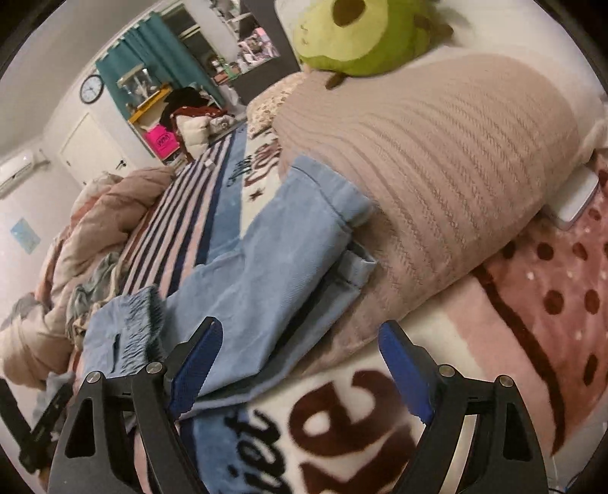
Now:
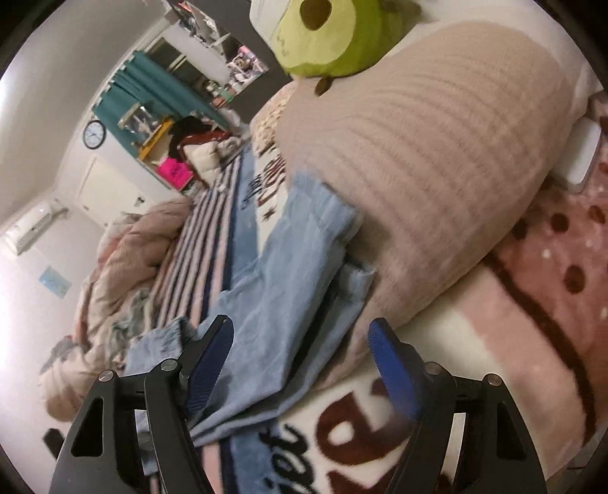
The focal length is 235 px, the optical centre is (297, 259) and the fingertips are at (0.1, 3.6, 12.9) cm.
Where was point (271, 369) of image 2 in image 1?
[249, 351]
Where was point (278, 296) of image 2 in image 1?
[262, 276]
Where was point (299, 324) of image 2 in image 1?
[289, 306]
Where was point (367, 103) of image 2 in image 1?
[385, 106]
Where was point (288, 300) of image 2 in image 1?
[274, 280]
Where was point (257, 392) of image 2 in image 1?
[230, 373]
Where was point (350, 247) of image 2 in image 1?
[356, 235]
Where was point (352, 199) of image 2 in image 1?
[364, 189]
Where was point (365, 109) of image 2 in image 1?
[383, 110]
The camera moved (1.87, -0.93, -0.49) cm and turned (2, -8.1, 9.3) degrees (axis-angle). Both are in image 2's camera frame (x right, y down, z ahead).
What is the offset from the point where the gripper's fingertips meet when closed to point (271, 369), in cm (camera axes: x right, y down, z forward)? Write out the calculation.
Match in image 1: (249, 351)
Lens distortion: small
Corrected for the turn = (249, 351) rotated by (-2, 8.1, -9.3) degrees = (298, 363)
Parallax in x = 298 - 271 = 27 px
Pixels from centre = 298 - 297 = 1 px
Depth = (focal length * move right - pixels from centre * move ahead) / parallax = (235 * 1.87 - 1 * (-0.49)) / 27 = (439.45 - (-0.49)) / 27 = 439.94 / 27 = 16.3 cm
Right of the camera ~ -1.9 cm
Down from the camera ~ 8.4 cm
Offset = (right, down, depth) - fingertips = (-1.9, 8.4, 16.3) - (0.1, 3.6, 12.9) = (-2.0, 4.8, 3.4) cm
If I closed now, would that point be between the fingertips? no
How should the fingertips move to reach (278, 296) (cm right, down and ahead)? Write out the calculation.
Match in image 1: (262, 276)
Lens distortion: small
Corrected for the turn = (262, 276) rotated by (-2, 8.1, -9.3) degrees = (299, 287)
Parallax in x = 299 - 278 = 21 px
Pixels from centre = 299 - 297 = 2 px
Depth = (focal length * move right - pixels from centre * move ahead) / parallax = (235 * 1.87 - 2 * (-0.49)) / 21 = (439.45 - (-0.98)) / 21 = 440.43 / 21 = 21.0 cm
Right of the camera = (x - centre x) * depth / focal length = (278 - 297) * 21.0 / 235 = -1.7 cm
Down from the camera = (y - centre y) * depth / focal length = (296 - 259) * 21.0 / 235 = 3.3 cm
Offset = (right, down, depth) - fingertips = (-1.7, 3.3, 21.0) - (0.1, 3.6, 12.9) = (-1.8, -0.3, 8.1) cm
If I closed now, would that point be between the fingertips? no
